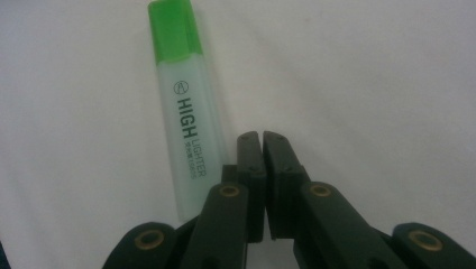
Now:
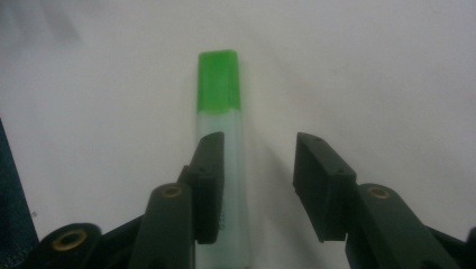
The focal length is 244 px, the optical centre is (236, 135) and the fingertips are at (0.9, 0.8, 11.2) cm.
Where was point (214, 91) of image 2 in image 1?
[173, 38]
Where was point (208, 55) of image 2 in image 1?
[157, 4]
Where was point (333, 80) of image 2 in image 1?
[306, 29]
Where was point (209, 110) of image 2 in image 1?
[168, 59]
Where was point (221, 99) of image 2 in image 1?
[180, 45]
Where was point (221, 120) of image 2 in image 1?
[183, 68]
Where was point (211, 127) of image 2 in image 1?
[174, 77]
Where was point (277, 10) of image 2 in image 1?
out of view
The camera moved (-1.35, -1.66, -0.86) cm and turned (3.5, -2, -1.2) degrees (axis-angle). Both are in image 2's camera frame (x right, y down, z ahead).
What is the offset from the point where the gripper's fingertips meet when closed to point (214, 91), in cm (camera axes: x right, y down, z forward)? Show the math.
Match in image 1: (173, 38)
Lens distortion: small
Without the rotation = (173, 38) rotated by (-3.5, 2, 1.2) degrees = (185, 54)
Shift in y = 54 − 91 = -37 px
Pixels from centre = 54 − 135 = -81 px
Depth = (focal length × move down − pixels from centre × move ahead) ÷ shift = (244 × (-1.66) − (-81) × (-0.86)) ÷ (-37) = (-405.04 − 69.66) ÷ (-37) = -474.7 ÷ (-37) = 12.8 cm
Right of the camera = (x − centre x) × depth ÷ focal length = (214 − 236) × 12.8 ÷ 244 = -1.2 cm
Down from the camera = (y − centre y) × depth ÷ focal length = (91 − 135) × 12.8 ÷ 244 = -2.3 cm
Offset = (right, down, depth) − fingertips = (-1.2, -2.3, 12.8) − (0.9, 0.8, 11.2) = (-2.1, -3.1, 1.6) cm
Would the fingertips close on that exact spot? no
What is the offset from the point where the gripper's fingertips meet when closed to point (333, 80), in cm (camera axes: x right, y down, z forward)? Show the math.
Match in image 1: (306, 29)
Lens distortion: small
Without the rotation = (306, 29) rotated by (-3.5, 2, 1.2) degrees = (316, 47)
Shift in y = 47 − 80 = -33 px
Pixels from centre = 47 − 135 = -88 px
Depth = (focal length × move down − pixels from centre × move ahead) ÷ shift = (244 × (-1.66) − (-88) × (-0.86)) ÷ (-33) = (-405.04 − 75.68) ÷ (-33) = -480.72 ÷ (-33) = 14.6 cm
Right of the camera = (x − centre x) × depth ÷ focal length = (333 − 236) × 14.6 ÷ 244 = 5.8 cm
Down from the camera = (y − centre y) × depth ÷ focal length = (80 − 135) × 14.6 ÷ 244 = -3.3 cm
Offset = (right, down, depth) − fingertips = (5.8, -3.3, 14.6) − (0.9, 0.8, 11.2) = (4.9, -4.1, 3.4) cm
Would the fingertips close on that exact spot? no
